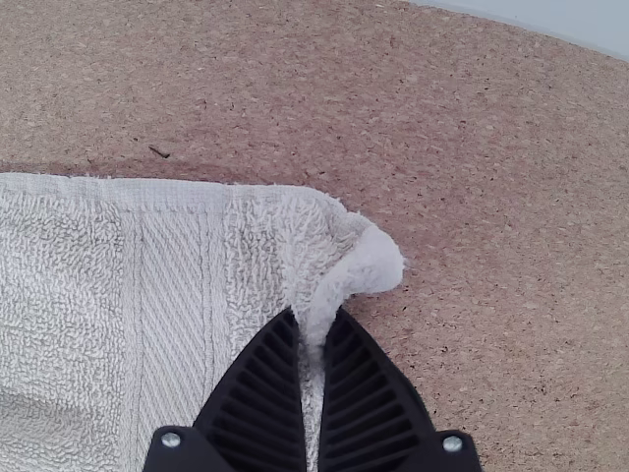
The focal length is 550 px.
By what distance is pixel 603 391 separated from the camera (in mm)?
130

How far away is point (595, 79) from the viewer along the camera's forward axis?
13.4cm

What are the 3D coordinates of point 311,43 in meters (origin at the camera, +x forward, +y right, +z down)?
(0.131, -0.003, -0.053)

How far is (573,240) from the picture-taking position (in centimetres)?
13.2

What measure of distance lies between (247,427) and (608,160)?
11.9 cm

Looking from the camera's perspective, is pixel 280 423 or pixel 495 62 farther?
pixel 495 62

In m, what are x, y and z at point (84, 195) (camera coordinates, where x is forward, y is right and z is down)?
(0.126, -0.061, -0.013)

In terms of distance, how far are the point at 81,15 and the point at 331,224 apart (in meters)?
0.10

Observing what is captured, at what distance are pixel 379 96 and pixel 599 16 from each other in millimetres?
85

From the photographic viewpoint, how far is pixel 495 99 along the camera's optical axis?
0.13 m

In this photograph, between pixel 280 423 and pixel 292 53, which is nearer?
pixel 280 423

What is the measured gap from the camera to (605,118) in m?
0.13

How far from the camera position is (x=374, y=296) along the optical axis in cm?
12.9

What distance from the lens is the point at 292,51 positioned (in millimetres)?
131

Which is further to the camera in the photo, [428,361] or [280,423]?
[428,361]

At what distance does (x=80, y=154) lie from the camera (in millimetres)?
127

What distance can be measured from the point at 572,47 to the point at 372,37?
6.2 centimetres

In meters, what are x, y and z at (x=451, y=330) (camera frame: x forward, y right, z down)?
(0.129, 0.032, 0.020)

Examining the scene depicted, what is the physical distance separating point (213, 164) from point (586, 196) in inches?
3.91

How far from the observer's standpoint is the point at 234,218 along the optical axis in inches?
5.03

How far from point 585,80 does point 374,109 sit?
0.217 ft
